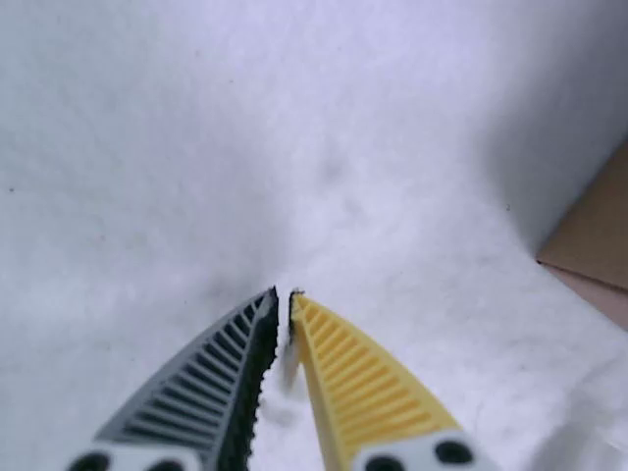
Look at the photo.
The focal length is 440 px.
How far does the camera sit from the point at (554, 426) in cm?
15.1 cm.
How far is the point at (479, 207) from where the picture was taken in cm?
14.2 cm.
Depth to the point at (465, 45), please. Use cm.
13.6 cm.
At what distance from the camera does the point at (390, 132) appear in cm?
13.7 cm.
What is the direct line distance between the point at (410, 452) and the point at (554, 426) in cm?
10.3 cm.
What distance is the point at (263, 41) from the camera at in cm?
13.1 cm.
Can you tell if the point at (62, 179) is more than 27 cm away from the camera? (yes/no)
No.
